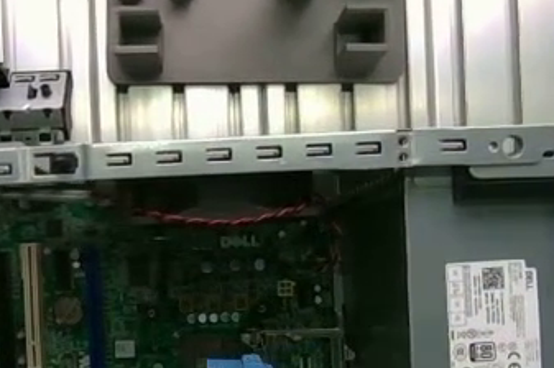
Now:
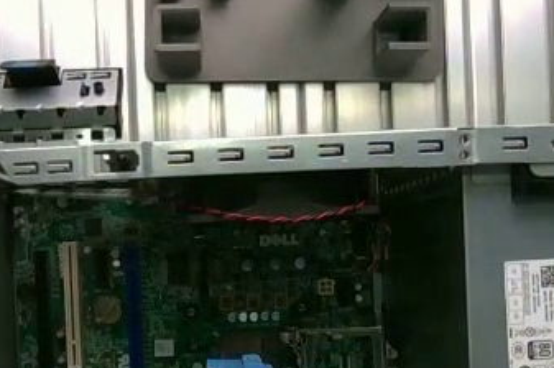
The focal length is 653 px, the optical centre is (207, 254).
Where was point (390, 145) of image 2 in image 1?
[328, 147]
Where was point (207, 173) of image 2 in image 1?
[146, 175]
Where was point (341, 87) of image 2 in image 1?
[302, 89]
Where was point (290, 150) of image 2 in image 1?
[228, 152]
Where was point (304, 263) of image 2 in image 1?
[264, 264]
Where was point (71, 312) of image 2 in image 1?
[31, 314]
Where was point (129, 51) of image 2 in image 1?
[91, 53]
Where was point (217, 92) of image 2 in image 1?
[180, 94]
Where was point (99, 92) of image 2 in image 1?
[46, 95]
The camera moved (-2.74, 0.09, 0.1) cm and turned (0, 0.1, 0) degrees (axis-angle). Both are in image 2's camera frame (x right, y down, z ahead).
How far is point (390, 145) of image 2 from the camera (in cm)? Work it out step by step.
Same point in image 1: (328, 147)
Lens distortion: small
Corrected for the turn = (328, 147) rotated by (0, -0.1, 0) degrees = (327, 147)
Disparity in x = 327 - 390 = -63 px
Pixels from centre = 327 - 207 = 120 px
Depth = (focal length · move right - pixels from centre · move ahead) / disparity = (653 · (-2.74) - 120 · 0.1) / (-63) = (-1789.22 - 12) / (-63) = -1801.22 / (-63) = 28.6 cm
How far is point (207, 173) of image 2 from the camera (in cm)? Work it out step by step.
Same point in image 1: (146, 175)
Lens distortion: small
Corrected for the turn = (146, 175) rotated by (0, -0.1, 0) degrees = (145, 175)
Disparity in x = 145 - 207 = -62 px
Pixels from centre = 145 - 207 = -62 px
Depth = (focal length · move right - pixels from centre · move ahead) / disparity = (653 · (-2.74) - (-62) · 0.1) / (-62) = (-1789.22 - (-6.2)) / (-62) = -1783.02 / (-62) = 28.8 cm
